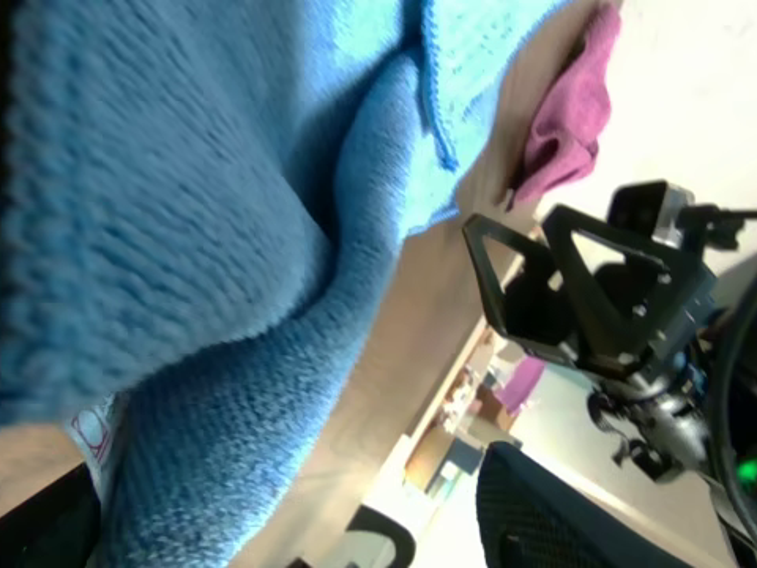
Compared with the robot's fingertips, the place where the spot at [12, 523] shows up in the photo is lower.
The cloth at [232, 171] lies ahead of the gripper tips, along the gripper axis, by 7 millimetres.
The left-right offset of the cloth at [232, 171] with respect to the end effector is 11 millimetres left.
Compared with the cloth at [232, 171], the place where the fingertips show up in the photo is lower.
